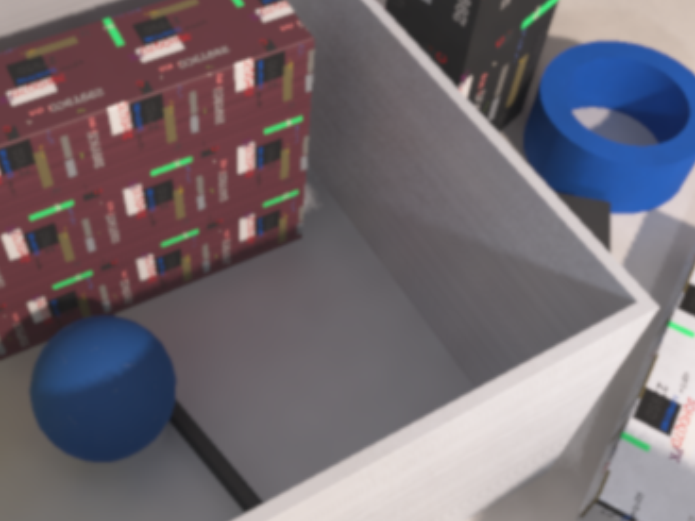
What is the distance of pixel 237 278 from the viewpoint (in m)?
0.553

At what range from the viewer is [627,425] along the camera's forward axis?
48.5cm

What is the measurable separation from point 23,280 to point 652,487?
32.6 cm

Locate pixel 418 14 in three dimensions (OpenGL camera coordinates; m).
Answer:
(0.039, 0.136, -0.512)

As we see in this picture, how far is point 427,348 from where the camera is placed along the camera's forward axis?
1.763ft

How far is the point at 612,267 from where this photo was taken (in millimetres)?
373

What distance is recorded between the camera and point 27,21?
1.521 feet

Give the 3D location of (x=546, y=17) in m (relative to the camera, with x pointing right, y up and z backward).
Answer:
(0.120, 0.147, -0.568)

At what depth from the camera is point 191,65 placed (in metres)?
0.419

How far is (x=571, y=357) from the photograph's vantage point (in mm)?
352

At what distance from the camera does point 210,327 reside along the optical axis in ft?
1.749

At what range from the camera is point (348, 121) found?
52.4 cm

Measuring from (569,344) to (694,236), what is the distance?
0.285 metres

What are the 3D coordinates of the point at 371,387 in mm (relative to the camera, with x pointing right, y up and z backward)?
(13, -70, -521)
